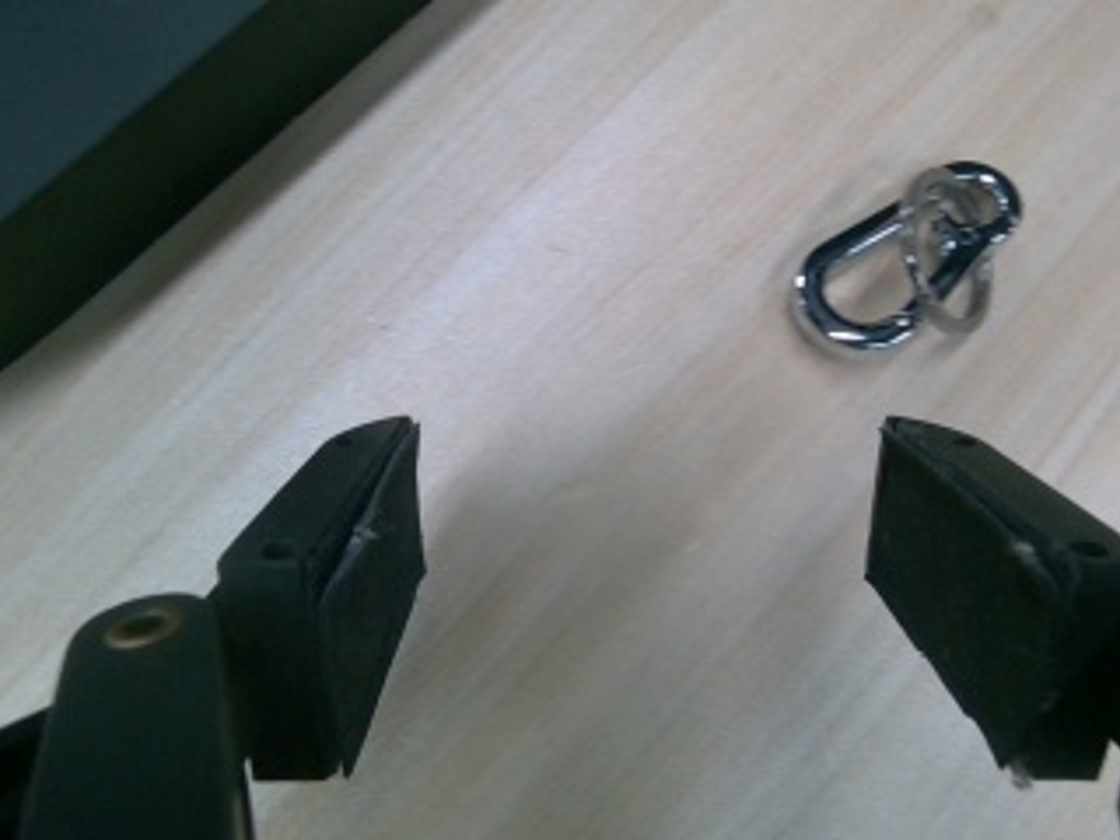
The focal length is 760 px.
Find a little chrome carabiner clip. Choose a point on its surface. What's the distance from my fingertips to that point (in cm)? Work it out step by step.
Where the fingertips would meet: at (643, 463), depth ≈ 11.2 cm
Little chrome carabiner clip: at (904, 260), depth ≈ 14.4 cm
Ahead = object depth − fingertip depth = 14.4 − 11.2 = 3.2 cm
Right of the fingertips ≈ 5.3 cm
Down from the fingertips ≈ -3.7 cm
Straight-line distance = √(ahead² + right² + down²) = √(3.2² + 5.3² + (-3.7)²) = 7.2 cm
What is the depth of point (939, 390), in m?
0.142
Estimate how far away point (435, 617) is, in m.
0.128
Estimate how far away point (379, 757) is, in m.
0.125
